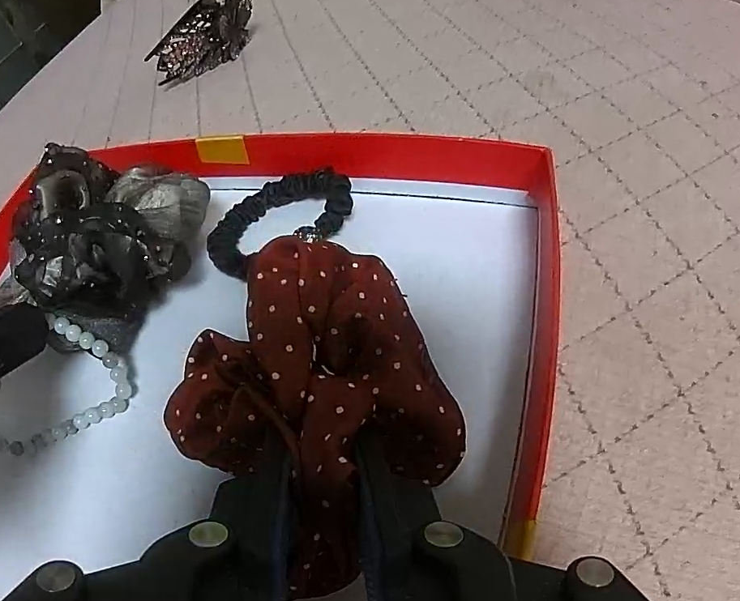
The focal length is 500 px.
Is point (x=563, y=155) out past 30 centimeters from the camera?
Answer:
No.
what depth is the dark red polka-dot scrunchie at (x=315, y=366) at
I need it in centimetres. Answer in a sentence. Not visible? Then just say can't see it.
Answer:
I'd estimate 11.5 centimeters.
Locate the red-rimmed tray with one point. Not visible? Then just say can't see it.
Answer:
(x=548, y=317)
